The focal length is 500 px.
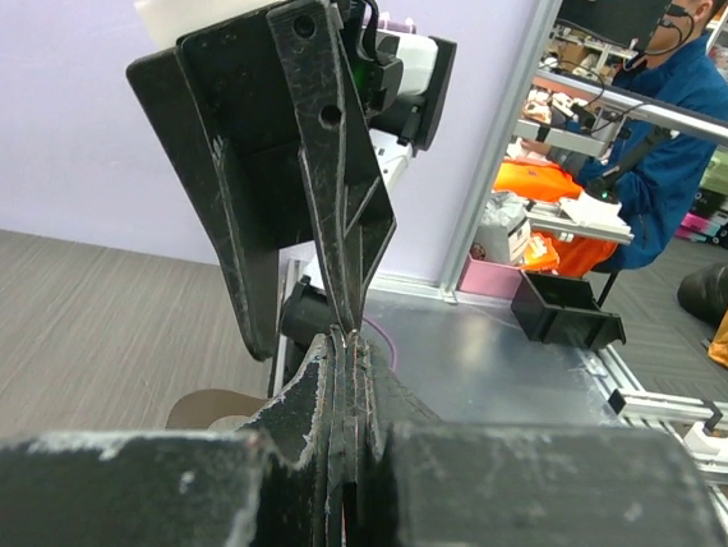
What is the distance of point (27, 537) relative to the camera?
30mm

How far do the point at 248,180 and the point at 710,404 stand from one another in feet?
2.724

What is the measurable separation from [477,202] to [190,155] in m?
0.714

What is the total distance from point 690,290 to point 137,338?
3321mm

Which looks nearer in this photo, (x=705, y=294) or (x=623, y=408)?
(x=623, y=408)

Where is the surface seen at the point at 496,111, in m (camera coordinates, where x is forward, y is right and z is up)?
(0.786, 0.205, 0.251)

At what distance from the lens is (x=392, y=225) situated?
0.230m

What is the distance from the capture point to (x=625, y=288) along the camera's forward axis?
3140 mm

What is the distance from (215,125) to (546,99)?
82.6 cm

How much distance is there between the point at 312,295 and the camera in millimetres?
561

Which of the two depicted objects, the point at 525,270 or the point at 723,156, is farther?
the point at 723,156

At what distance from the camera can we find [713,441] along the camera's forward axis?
0.716 metres

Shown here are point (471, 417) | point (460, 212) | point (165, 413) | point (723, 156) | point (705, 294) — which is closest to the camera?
point (165, 413)

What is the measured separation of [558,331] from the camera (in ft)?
2.758

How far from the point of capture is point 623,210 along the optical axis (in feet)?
4.638

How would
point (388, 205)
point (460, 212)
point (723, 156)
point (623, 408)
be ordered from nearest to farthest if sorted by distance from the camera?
point (388, 205)
point (623, 408)
point (460, 212)
point (723, 156)

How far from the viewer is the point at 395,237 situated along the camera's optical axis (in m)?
0.892

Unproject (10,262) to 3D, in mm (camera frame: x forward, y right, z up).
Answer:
(727, -521, 16)

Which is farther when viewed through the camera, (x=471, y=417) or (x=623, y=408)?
(x=623, y=408)

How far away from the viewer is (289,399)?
0.310 feet

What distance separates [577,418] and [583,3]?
2.164 ft

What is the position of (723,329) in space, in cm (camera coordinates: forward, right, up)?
(265.8, 191.7, -29.6)

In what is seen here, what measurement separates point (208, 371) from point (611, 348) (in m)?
0.678
